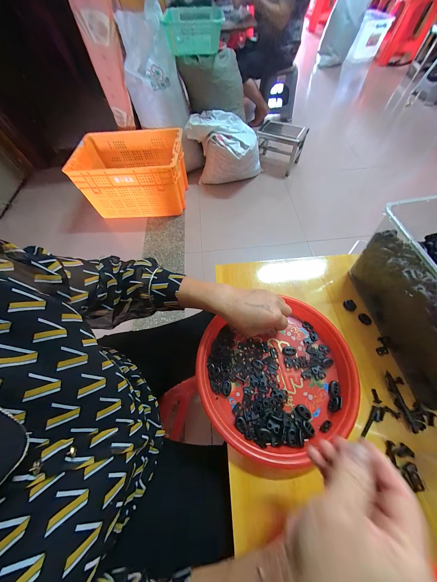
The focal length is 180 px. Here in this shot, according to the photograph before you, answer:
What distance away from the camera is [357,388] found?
0.258 meters

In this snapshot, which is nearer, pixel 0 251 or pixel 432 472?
pixel 0 251

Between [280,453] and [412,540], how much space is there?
146mm

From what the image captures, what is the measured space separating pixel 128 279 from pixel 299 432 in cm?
33.5

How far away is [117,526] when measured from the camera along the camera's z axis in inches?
9.21

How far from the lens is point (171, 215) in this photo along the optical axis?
1.193 m

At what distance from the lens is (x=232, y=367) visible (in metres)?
0.308

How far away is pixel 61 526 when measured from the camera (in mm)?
142

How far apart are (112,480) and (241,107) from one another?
167.1 cm

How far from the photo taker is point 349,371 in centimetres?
26.9

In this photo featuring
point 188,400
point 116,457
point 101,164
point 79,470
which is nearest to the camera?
point 79,470

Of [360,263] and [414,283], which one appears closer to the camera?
[414,283]

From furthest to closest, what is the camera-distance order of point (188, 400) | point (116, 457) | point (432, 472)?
point (188, 400) > point (432, 472) > point (116, 457)

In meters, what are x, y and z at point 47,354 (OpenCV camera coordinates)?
(-0.161, 0.059, 0.174)

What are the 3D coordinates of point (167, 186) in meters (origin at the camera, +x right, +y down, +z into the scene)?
(-0.278, -0.571, 1.011)

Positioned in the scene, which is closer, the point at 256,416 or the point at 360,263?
the point at 256,416

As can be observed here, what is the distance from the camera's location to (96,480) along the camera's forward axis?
17.3 centimetres

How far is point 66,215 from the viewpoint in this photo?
1524 mm

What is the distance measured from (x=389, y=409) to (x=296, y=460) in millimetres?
164

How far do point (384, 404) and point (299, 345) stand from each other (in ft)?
0.456

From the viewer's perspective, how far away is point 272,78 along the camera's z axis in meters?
1.819

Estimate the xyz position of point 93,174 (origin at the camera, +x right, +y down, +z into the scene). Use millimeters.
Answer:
(-631, -589, 935)

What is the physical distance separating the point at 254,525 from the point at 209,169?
1.500m
